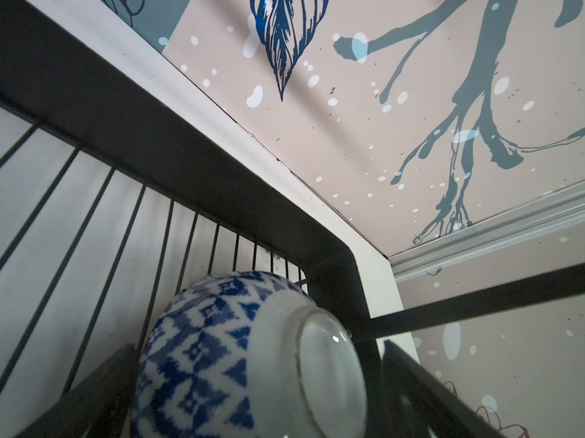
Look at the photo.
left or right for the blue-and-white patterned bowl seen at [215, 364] Left, judging by the image.
